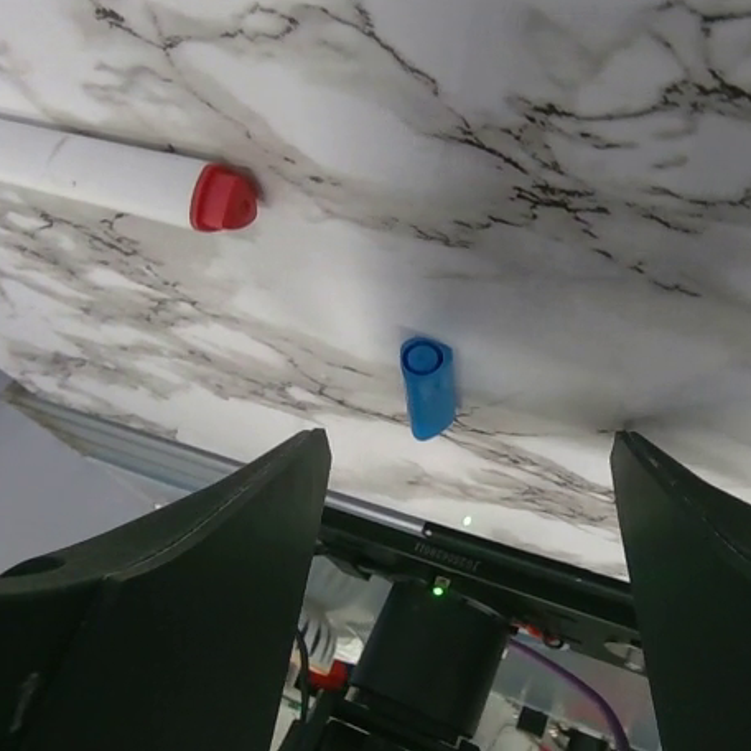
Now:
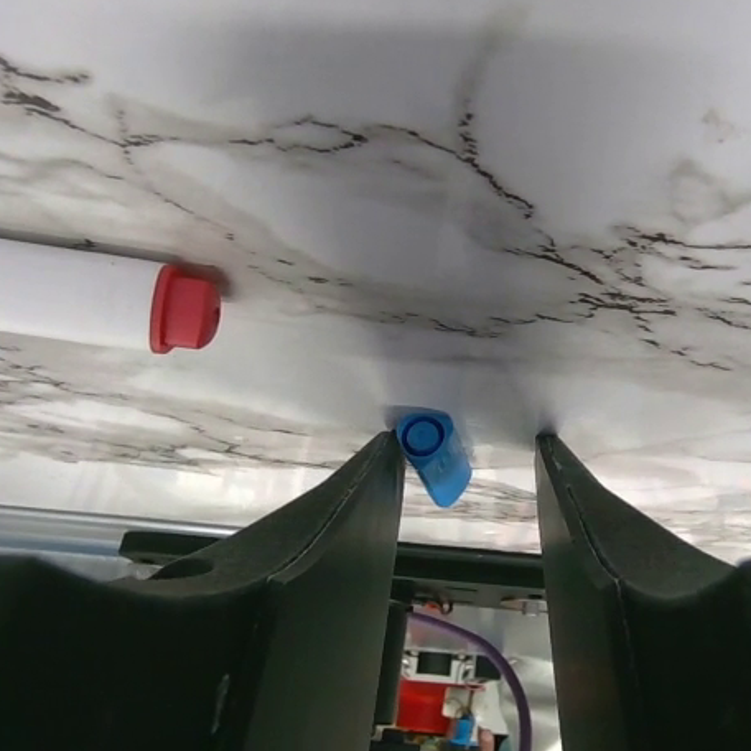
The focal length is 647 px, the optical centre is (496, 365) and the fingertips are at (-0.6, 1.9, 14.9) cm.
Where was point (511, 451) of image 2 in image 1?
[538, 409]
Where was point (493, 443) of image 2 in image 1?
[501, 389]
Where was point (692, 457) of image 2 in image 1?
[723, 437]
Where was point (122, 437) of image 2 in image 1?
[249, 370]
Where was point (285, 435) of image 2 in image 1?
[353, 374]
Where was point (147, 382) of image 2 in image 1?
[245, 303]
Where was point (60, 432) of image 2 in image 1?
[209, 361]
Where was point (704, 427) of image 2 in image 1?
[713, 389]
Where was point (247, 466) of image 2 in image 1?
[339, 415]
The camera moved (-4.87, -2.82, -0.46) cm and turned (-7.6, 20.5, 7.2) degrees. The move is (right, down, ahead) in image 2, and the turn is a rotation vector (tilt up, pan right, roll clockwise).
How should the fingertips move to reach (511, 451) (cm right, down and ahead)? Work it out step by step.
Same point in image 1: (538, 409)
Lens distortion: small
Without the rotation = (538, 409) rotated by (7.6, -20.5, -7.2) degrees = (301, 332)
Shift in x = 301 - 511 = -210 px
Pixels from centre = 301 - 496 = -195 px
Depth = (focal length * move right - pixels from centre * move ahead) / shift = (647 * (-4.87) - (-195) * (-0.46)) / (-210) = (-3150.89 - 89.7) / (-210) = -3240.59 / (-210) = 15.4 cm
Right of the camera = (x - centre x) * depth / focal length = (511 - 496) * 15.4 / 647 = 0.4 cm
Down from the camera = (y - centre y) * depth / focal length = (451 - 365) * 15.4 / 647 = 2.0 cm
Offset = (right, down, depth) - fingertips = (0.4, 2.0, 15.4) - (-0.6, 1.9, 14.9) = (1.0, 0.1, 0.5) cm
Between the fingers? yes
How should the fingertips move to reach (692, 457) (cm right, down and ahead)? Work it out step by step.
Same point in image 1: (723, 437)
Lens distortion: small
Without the rotation = (723, 437) rotated by (7.6, -20.5, -7.2) degrees = (484, 335)
Shift in x = 484 - 692 = -208 px
Pixels from centre = 484 - 496 = -12 px
Depth = (focal length * move right - pixels from centre * move ahead) / shift = (647 * (-4.87) - (-12) * (-0.46)) / (-208) = (-3150.89 - 5.52) / (-208) = -3156.41 / (-208) = 15.2 cm
Right of the camera = (x - centre x) * depth / focal length = (692 - 496) * 15.2 / 647 = 4.6 cm
Down from the camera = (y - centre y) * depth / focal length = (457 - 365) * 15.2 / 647 = 2.2 cm
Offset = (right, down, depth) - fingertips = (4.6, 2.2, 15.2) - (-0.6, 1.9, 14.9) = (5.2, 0.3, 0.3) cm
Between the fingers? no
